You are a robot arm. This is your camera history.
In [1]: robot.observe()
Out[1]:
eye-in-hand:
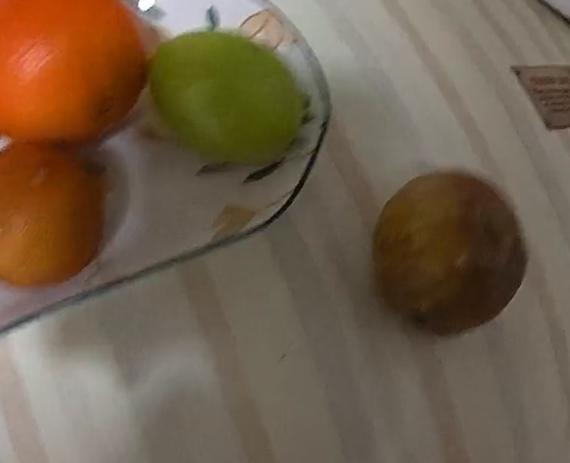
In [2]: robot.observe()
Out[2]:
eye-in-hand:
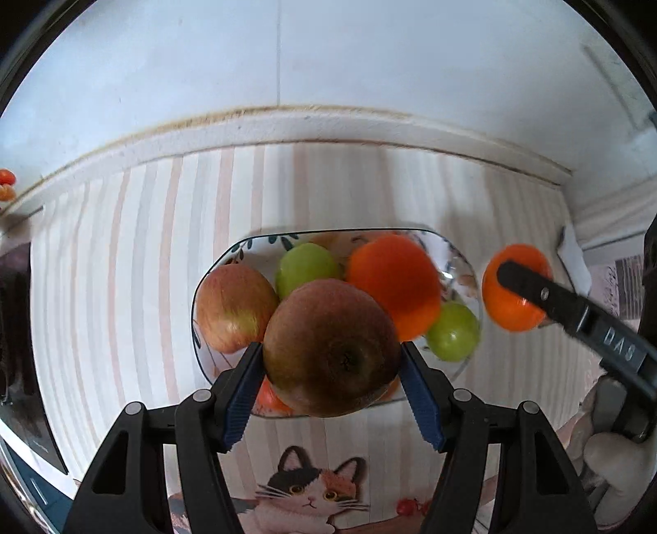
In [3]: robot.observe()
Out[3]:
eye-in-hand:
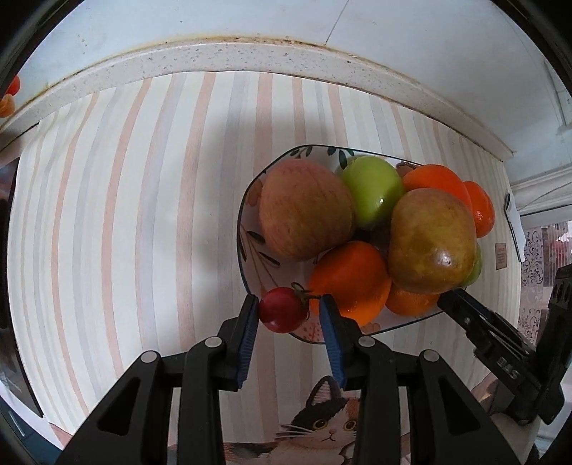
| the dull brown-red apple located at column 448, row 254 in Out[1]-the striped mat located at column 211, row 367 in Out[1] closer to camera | dull brown-red apple |
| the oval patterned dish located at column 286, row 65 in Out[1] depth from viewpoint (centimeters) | 17.4 |
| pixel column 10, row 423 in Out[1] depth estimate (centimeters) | 15.8 |
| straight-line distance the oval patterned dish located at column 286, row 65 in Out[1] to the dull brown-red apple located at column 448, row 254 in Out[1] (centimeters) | 9.1 |
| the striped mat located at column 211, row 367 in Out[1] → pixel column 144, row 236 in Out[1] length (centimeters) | 6.0 |
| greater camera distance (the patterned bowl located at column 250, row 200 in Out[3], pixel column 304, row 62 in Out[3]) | pixel column 304, row 62 in Out[3] |
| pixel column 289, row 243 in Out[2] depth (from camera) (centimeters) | 21.3 |
